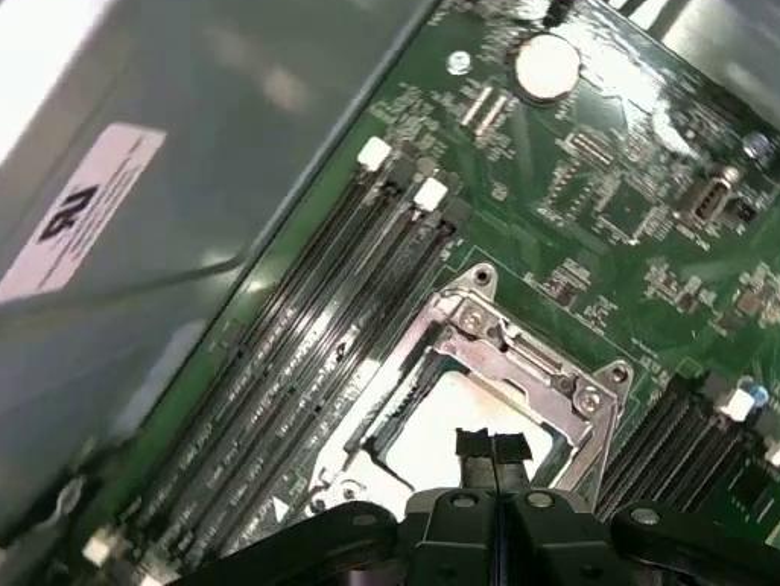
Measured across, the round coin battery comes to 0.020 metres.
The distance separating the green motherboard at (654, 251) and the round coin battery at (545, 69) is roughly 0.071 metres.
